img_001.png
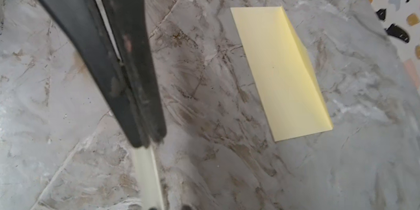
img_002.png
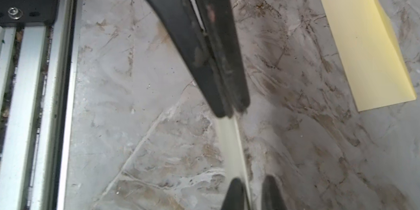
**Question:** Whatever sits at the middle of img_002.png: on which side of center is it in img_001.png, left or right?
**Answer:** left

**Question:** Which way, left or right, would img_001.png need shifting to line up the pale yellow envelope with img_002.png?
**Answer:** right

